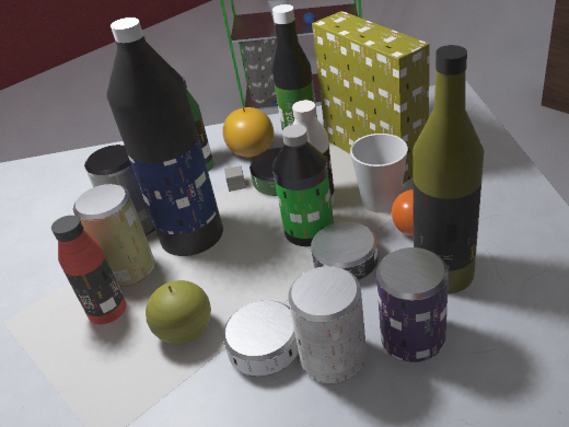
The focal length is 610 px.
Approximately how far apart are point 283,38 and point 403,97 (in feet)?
0.676

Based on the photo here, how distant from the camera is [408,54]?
2.554 feet

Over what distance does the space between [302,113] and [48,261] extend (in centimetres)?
40.5

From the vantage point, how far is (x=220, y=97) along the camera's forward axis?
2.692m

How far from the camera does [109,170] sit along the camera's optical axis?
815mm

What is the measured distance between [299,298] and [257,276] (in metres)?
0.194

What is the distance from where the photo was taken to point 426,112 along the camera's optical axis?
85.7cm

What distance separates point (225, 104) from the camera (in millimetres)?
2641

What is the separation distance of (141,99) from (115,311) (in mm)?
261

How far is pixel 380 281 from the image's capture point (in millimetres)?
616

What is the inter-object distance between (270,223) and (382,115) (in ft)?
0.728

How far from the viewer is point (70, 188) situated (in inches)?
39.81

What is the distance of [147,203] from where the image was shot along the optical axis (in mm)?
811

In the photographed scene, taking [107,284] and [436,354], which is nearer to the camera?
[436,354]

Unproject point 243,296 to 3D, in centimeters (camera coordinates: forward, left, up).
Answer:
(77.7, 5.0, -10.3)

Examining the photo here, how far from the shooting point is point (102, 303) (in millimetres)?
757

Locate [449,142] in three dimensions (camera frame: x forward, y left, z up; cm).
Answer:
(60.2, -16.6, 7.1)

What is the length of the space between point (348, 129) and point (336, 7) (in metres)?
1.739

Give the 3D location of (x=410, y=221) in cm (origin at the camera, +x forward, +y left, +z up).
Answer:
(77.8, -16.3, -1.1)
